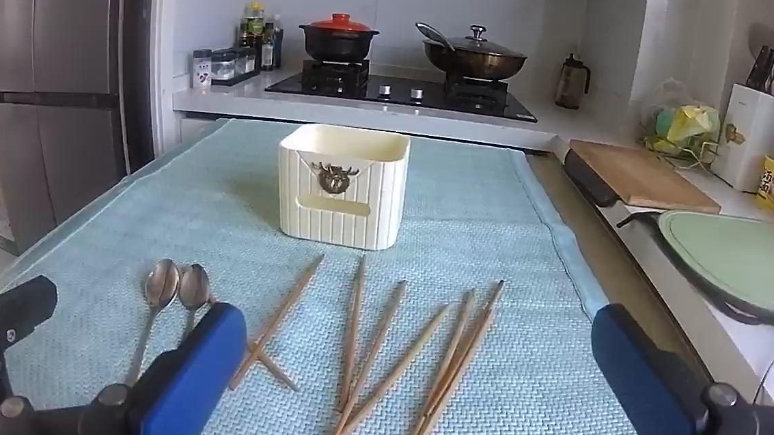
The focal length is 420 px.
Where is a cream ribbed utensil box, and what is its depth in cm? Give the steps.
Location: (341, 178)
Endpoints: (279, 179), (404, 193)
Size in the image = √((404 − 279)² + (193 − 179)²) = 126 px
Physical size ≈ 16.4 cm
Depth = focal length × physical size / size in the image = 420 × 16.4 / 126 = 54.7 cm
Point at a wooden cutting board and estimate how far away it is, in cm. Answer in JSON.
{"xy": [637, 175], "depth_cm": 72.4}
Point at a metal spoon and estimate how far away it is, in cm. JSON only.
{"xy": [159, 289], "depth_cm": 38.5}
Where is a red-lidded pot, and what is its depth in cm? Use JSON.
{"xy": [338, 39], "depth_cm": 119.3}
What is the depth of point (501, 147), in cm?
104.0
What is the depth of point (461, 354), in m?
0.39
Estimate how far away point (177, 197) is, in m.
0.61
